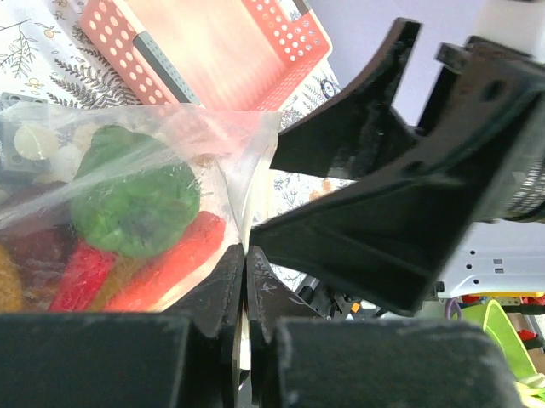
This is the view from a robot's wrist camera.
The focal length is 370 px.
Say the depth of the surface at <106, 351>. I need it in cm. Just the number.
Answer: 3.1
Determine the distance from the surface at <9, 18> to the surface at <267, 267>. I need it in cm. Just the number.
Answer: 36.4
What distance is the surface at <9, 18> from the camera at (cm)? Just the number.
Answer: 31.6
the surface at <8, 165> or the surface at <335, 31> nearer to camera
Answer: surface at <8, 165>
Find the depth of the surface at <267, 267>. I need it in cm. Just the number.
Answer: 11.6
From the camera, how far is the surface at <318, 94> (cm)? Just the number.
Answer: 64.6
